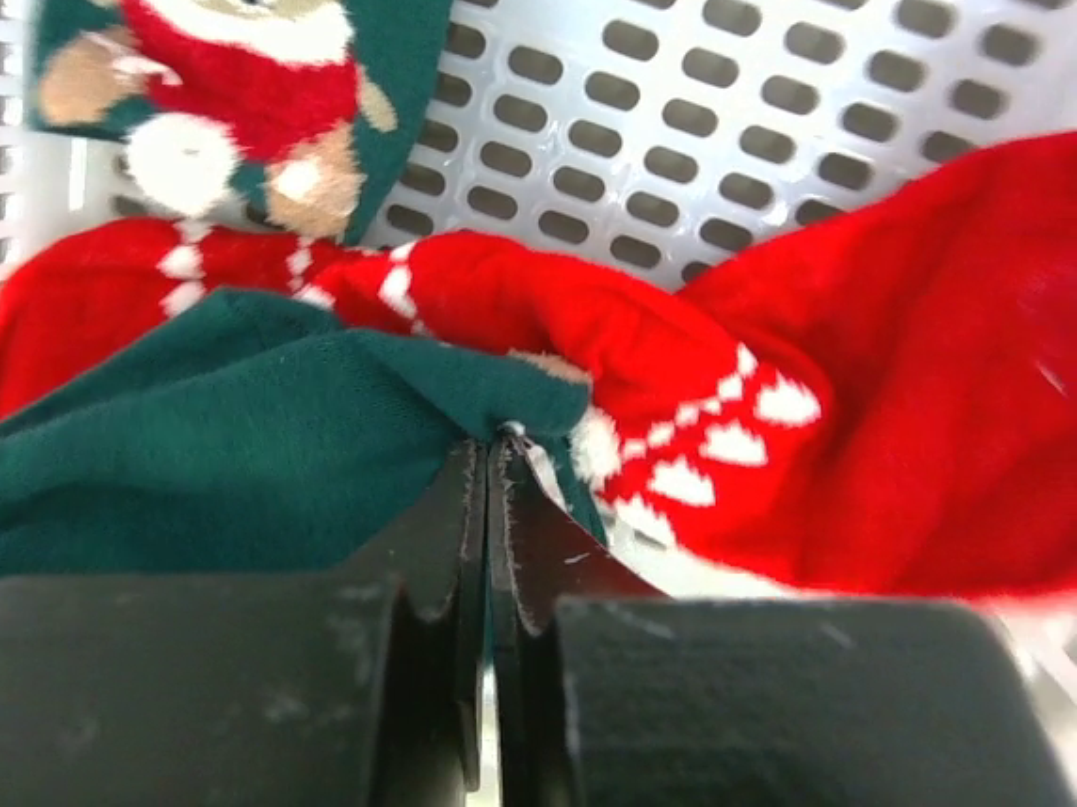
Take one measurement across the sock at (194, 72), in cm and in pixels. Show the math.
Actual span ≈ 7.8 cm
Edges: (32, 72), (434, 72)
Apparent span = 434 - 32 = 402 px
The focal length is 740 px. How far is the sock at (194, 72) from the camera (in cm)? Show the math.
Depth = focal length * actual span / apparent span = 740 * 7.8 / 402 = 14.4 cm
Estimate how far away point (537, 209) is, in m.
0.15
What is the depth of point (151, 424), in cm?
12.6
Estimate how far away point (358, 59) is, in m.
0.13
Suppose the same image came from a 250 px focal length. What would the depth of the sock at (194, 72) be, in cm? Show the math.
Depth = focal length * actual span / apparent span = 250 * 7.8 / 402 = 4.9 cm
